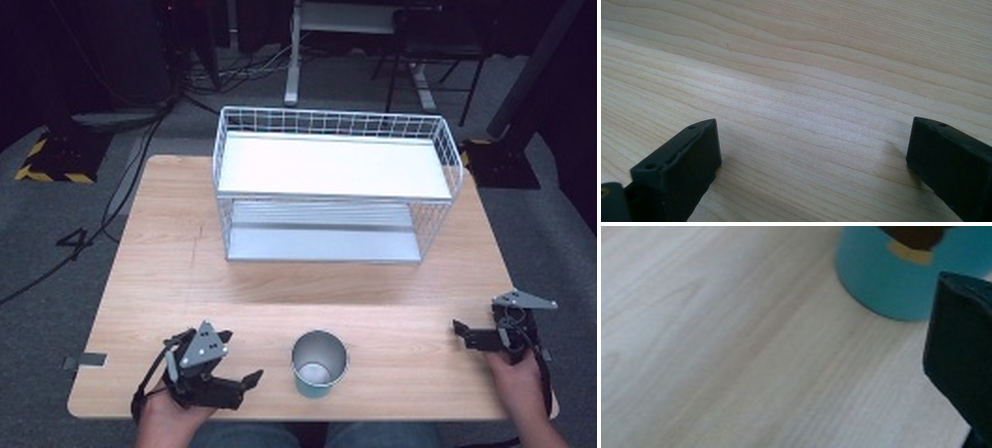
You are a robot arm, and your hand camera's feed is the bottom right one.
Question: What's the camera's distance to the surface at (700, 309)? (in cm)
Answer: 18.4 centimetres

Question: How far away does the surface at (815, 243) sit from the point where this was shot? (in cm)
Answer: 21.4 centimetres

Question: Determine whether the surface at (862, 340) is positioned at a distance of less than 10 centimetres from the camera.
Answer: no

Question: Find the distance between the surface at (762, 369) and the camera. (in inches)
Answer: 7.0 inches

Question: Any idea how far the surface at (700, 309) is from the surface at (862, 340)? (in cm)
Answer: 7.2 centimetres

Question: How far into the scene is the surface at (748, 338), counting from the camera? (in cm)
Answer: 18.2 centimetres

